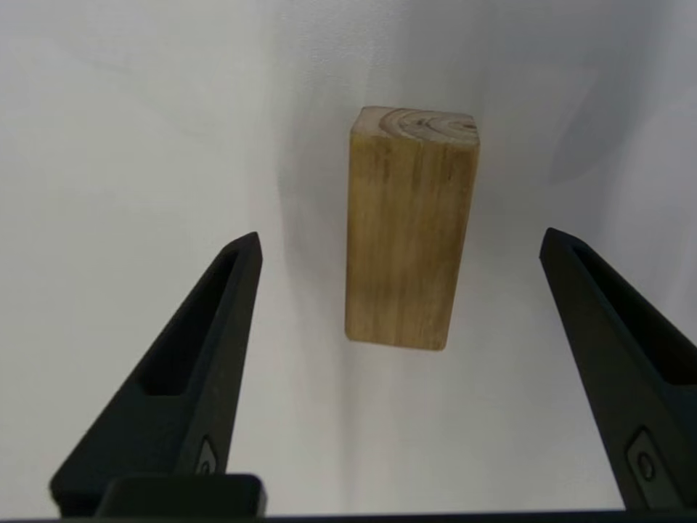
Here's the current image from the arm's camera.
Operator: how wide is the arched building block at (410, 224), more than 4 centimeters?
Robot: no
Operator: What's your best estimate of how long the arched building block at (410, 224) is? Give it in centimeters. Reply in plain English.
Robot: 6.2 centimeters, roughly.
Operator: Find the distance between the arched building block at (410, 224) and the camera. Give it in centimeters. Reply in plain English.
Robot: 11.0 centimeters, roughly.
